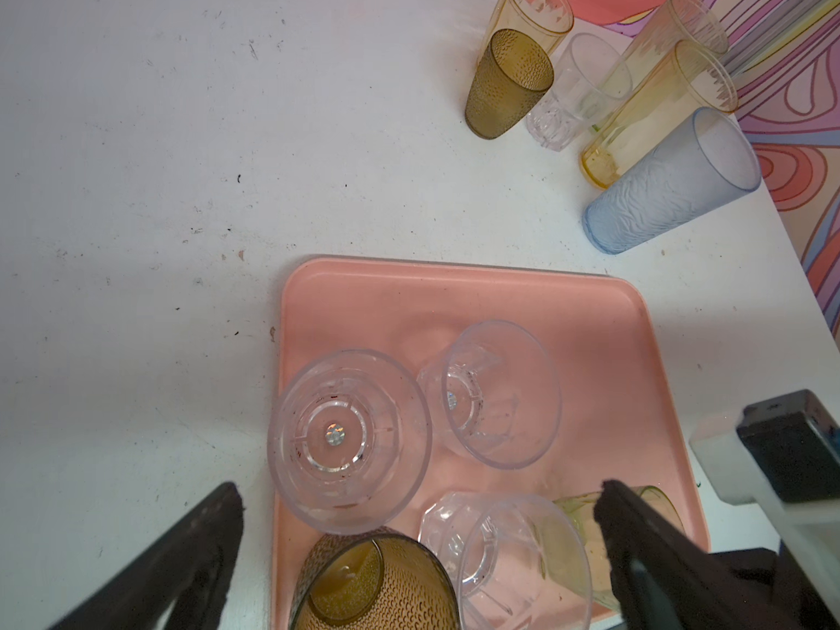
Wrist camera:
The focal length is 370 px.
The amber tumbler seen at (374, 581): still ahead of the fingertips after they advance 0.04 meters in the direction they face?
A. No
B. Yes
B. Yes
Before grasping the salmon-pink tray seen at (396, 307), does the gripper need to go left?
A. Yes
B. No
A. Yes
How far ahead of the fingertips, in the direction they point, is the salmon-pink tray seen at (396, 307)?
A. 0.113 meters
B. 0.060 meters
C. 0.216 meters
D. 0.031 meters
C. 0.216 meters
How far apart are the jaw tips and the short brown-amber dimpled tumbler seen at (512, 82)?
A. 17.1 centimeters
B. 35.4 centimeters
B. 35.4 centimeters
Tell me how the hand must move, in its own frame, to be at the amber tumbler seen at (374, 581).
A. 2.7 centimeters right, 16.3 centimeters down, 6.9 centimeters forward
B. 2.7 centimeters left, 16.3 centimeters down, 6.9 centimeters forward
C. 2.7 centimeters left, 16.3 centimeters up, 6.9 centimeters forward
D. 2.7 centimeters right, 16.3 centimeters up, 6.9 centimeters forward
B. 2.7 centimeters left, 16.3 centimeters down, 6.9 centimeters forward
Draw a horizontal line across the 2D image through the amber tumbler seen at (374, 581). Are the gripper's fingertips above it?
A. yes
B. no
A. yes
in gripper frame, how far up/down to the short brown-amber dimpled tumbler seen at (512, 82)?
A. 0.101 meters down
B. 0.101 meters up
B. 0.101 meters up
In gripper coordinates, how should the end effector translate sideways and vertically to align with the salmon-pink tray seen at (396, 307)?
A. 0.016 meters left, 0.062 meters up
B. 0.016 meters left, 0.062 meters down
B. 0.016 meters left, 0.062 meters down
